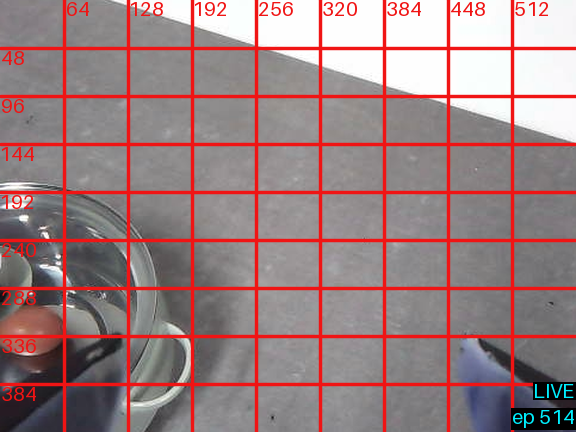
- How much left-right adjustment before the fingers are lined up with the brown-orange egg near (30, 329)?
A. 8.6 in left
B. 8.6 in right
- A
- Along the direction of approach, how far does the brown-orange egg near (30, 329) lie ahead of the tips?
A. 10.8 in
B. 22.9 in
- A
